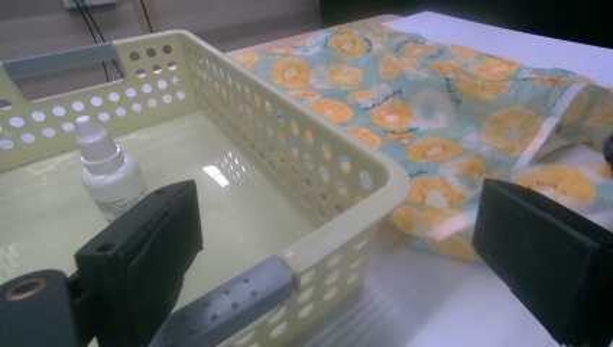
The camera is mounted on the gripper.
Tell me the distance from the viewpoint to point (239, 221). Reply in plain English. The camera is separated from point (239, 221) by 22.1 centimeters.
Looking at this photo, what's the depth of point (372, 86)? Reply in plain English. The camera is separated from point (372, 86) by 36.5 centimeters.
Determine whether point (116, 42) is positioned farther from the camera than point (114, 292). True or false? True.
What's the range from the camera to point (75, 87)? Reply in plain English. Along the camera's viewing axis, point (75, 87) is 122.9 centimeters out.
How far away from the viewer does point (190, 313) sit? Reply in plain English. The distance from the camera to point (190, 313) is 7.9 centimeters.
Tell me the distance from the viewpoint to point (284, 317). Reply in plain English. From where the picture was taken, point (284, 317) is about 13.8 centimeters away.
